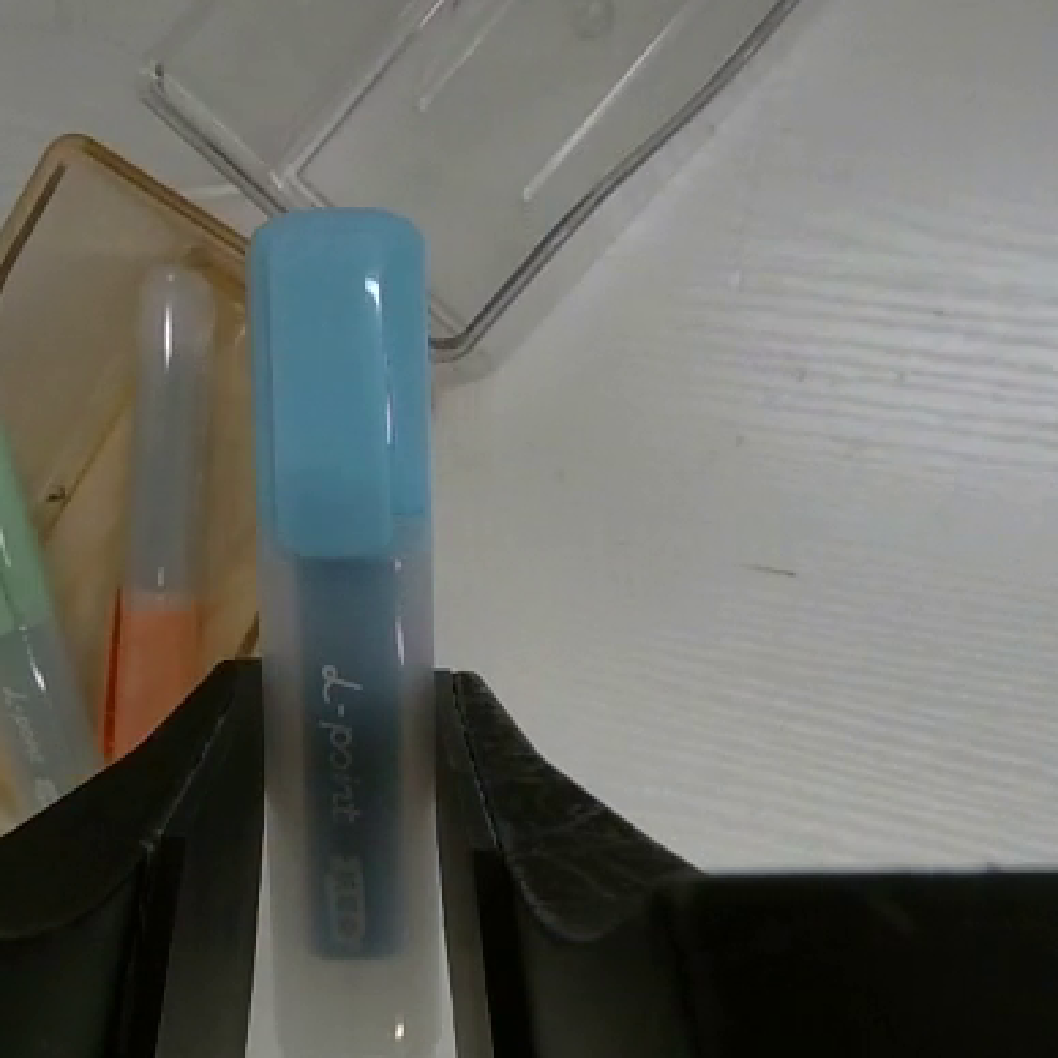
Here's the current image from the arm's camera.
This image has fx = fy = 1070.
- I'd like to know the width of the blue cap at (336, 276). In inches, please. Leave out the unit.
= 0.9
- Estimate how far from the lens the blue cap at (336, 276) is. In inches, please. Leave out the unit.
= 5.1
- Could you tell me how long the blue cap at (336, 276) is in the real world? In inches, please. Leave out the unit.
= 1.7
